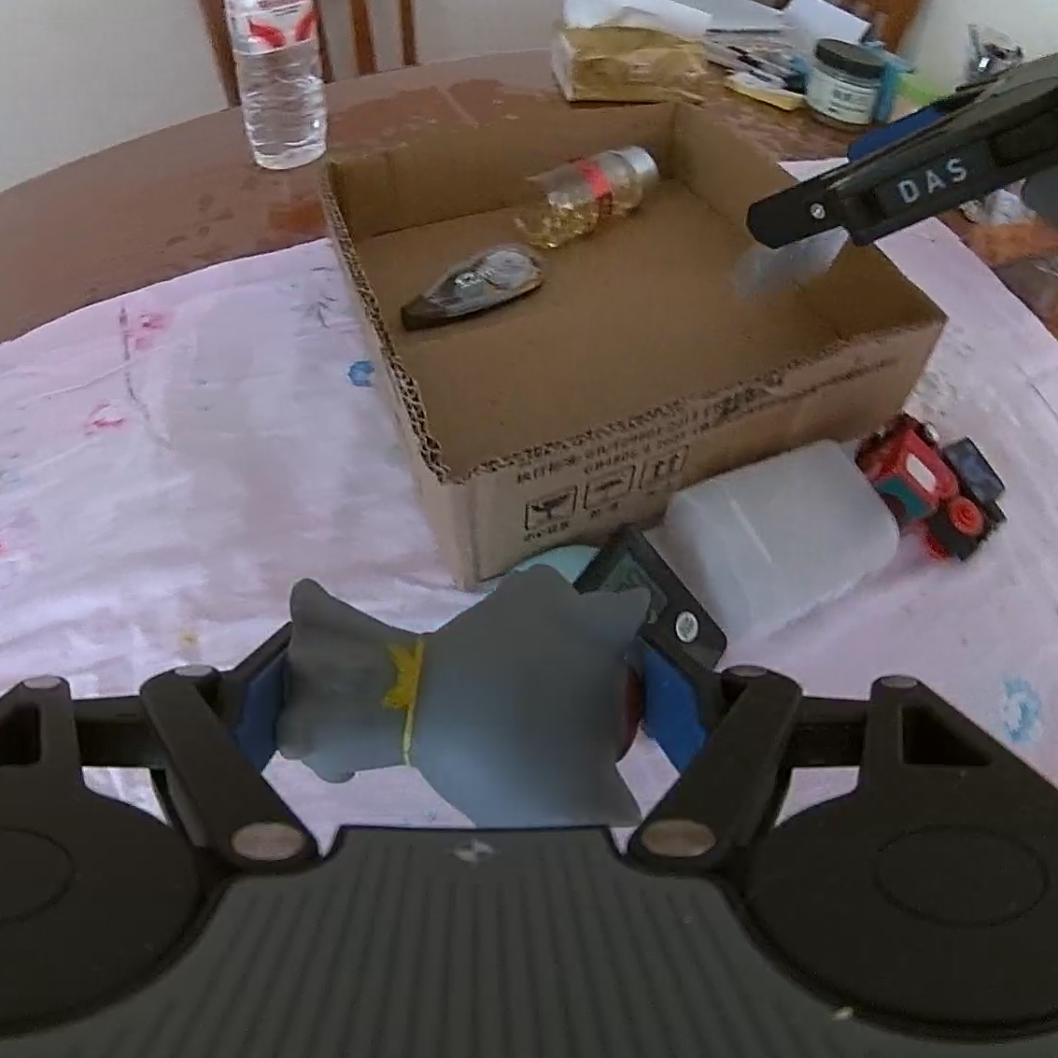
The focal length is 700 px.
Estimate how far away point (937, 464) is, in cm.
24.9
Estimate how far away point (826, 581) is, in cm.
23.6
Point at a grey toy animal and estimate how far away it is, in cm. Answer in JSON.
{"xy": [509, 701], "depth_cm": 11.9}
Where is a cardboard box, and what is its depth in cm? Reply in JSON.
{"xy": [556, 415], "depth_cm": 31.4}
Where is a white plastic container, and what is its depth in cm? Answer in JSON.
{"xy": [773, 537], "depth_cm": 24.2}
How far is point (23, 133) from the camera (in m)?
0.98
